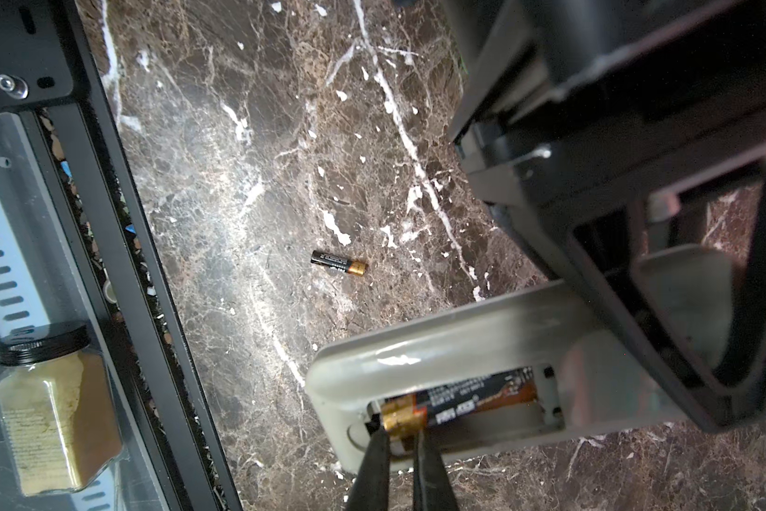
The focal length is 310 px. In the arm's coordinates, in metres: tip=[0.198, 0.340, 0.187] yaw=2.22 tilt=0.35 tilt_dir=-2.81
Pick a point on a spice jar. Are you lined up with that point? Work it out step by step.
Spice jar: at (52, 389)
Going straight down, the gripper lands at: (373, 301)
Offset right in the image ~ -0.215 m
Offset up in the image ~ -0.038 m
Image right, in the arm's axes = (cos(yaw), sin(yaw)) = (cos(2.22), sin(2.22)) = (-0.605, 0.797)
Image up, in the arm's axes = (-sin(yaw), cos(yaw)) = (-0.797, -0.605)
Move = offset right * image right + offset up * image up = -0.215 * (-0.605, 0.797) + (-0.038) * (-0.797, -0.605) = (0.160, -0.148) m
Goal = tip + move = (0.198, 0.340) + (0.160, -0.148) = (0.358, 0.192) m
Distance to move = sqrt(0.160**2 + (-0.148)**2) = 0.218 m
Lined up (within 0.02 m)? 0.218 >= 0.02, so no
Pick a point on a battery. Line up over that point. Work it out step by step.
Battery: at (425, 408)
Going straight down, the gripper lands at: (373, 301)
Offset right in the image ~ 0.010 m
Offset up in the image ~ 0.009 m (measured in the arm's xy plane; from this camera angle, the point appears below the landing spot)
Image right, in the arm's axes = (cos(yaw), sin(yaw)) = (cos(2.22), sin(2.22)) = (-0.605, 0.797)
Image up, in the arm's axes = (-sin(yaw), cos(yaw)) = (-0.797, -0.605)
Move = offset right * image right + offset up * image up = 0.010 * (-0.605, 0.797) + 0.009 * (-0.797, -0.605) = (-0.013, 0.003) m
Goal = tip + move = (0.198, 0.340) + (-0.013, 0.003) = (0.185, 0.343) m
Distance to move = sqrt((-0.013)**2 + 0.003**2) = 0.013 m
Lined up before the move (within 0.02 m)? 0.013 < 0.02, so yes
